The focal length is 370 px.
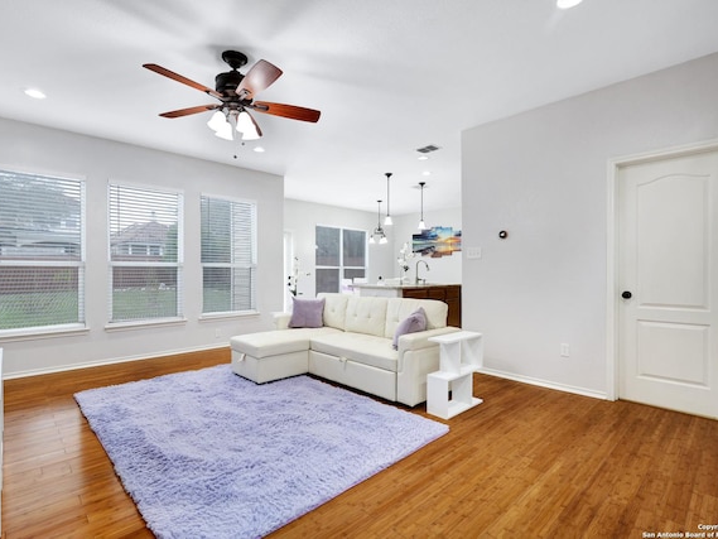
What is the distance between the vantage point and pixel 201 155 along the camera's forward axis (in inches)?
201

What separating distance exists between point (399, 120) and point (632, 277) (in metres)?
2.63

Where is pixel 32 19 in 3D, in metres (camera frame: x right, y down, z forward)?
(-2.07, -1.58, 2.28)

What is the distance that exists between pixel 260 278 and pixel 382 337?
2796 millimetres

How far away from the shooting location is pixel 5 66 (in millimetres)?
2798

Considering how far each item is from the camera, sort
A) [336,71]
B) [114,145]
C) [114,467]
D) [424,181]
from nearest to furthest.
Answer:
[114,467] → [336,71] → [114,145] → [424,181]

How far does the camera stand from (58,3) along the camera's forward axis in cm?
214

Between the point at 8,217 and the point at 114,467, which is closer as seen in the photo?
the point at 114,467

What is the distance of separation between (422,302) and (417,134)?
201 centimetres

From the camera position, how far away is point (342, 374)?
11.7 ft

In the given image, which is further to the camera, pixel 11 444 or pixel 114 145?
pixel 114 145

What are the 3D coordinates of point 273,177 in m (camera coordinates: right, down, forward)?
(-1.43, -1.53, 6.12)

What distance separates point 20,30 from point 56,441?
9.02 ft

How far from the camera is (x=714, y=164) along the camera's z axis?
2933mm

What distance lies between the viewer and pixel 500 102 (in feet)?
11.8

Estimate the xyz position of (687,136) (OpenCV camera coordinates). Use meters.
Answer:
(2.54, -1.03, 2.98)

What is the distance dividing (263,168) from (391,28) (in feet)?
12.3

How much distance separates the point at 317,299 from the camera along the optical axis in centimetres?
462

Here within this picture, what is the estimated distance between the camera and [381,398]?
10.9ft

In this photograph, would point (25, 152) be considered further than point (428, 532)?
Yes

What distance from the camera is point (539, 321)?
3.74 metres

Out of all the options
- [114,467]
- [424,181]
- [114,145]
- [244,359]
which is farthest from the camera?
[424,181]

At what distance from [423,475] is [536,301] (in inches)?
91.7
